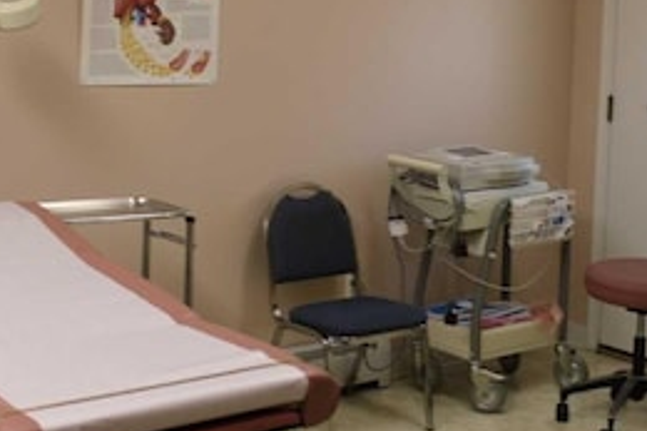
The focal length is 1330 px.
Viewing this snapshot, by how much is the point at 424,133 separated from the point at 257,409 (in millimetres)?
2920

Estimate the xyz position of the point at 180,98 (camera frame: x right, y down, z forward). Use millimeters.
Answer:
(-478, -395, 4574)

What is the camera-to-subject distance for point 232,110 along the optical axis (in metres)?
4.71

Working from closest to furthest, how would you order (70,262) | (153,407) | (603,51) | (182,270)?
(153,407), (70,262), (182,270), (603,51)

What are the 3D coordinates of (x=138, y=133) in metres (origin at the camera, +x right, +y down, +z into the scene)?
(-0.61, -0.27, 4.50)

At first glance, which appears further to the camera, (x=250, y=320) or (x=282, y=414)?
(x=250, y=320)

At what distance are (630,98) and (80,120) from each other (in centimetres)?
233

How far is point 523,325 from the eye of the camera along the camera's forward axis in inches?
194

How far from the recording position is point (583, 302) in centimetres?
575

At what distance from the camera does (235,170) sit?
4739mm

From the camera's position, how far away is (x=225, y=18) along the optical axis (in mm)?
4633

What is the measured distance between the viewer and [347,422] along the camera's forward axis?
4.79m

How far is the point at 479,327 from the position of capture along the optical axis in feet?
15.7

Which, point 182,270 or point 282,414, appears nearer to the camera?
point 282,414

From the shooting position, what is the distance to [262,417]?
248 cm

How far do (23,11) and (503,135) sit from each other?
2.37 m

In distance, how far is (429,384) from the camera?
4726mm

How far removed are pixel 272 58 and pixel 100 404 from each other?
2.60m

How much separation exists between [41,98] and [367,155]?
4.35 feet

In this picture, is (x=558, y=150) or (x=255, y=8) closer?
(x=255, y=8)

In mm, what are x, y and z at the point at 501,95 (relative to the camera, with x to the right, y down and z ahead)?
(735, -494, 5470)

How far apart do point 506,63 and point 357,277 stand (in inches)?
45.2

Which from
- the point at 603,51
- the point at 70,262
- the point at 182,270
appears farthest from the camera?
the point at 603,51
